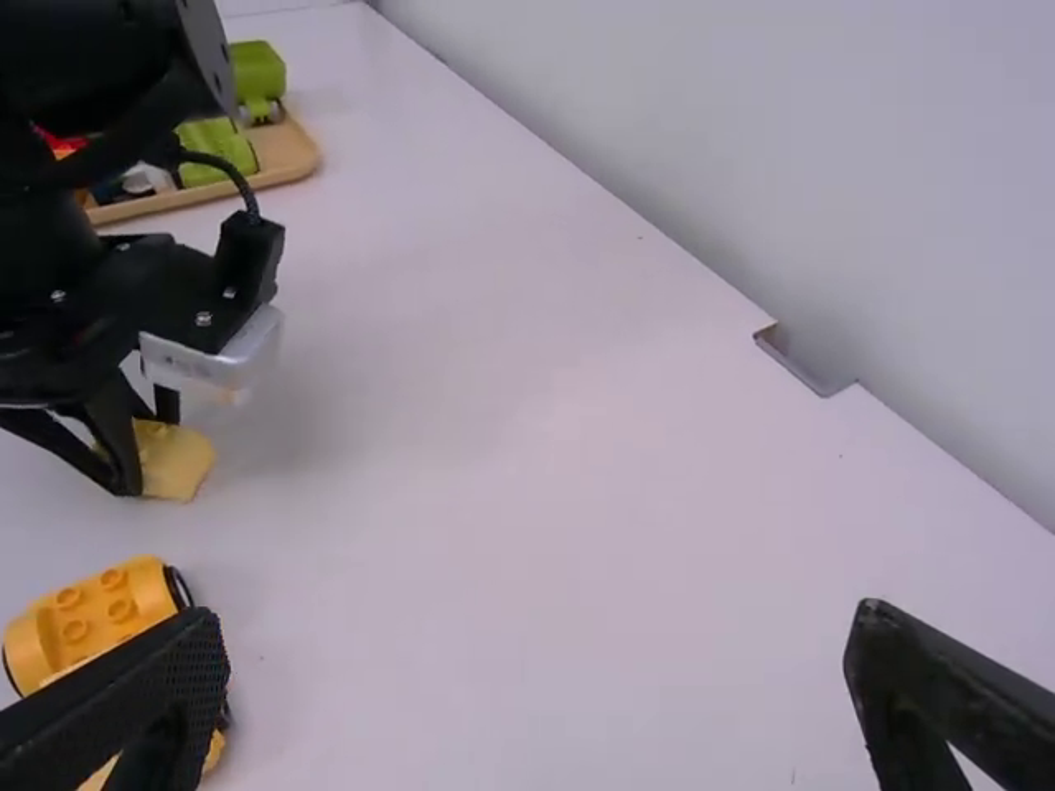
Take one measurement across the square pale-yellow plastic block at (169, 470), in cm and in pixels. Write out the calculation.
Actual span: about 3.4 cm
Endpoints: (165, 497), (176, 427)
Apparent span = sqrt((176 - 165)^2 + (497 - 427)^2) = 71 px
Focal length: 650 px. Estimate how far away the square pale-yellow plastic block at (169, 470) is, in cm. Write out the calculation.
Distance from the camera = focal length * actual span / apparent span = 650 * 3.4 / 71 = 31.1 cm
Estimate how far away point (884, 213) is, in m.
0.374
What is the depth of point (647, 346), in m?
0.415
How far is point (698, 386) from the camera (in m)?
0.394
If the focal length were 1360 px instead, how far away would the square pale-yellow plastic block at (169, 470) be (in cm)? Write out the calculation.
Distance from the camera = focal length * actual span / apparent span = 1360 * 3.4 / 71 = 65.1 cm
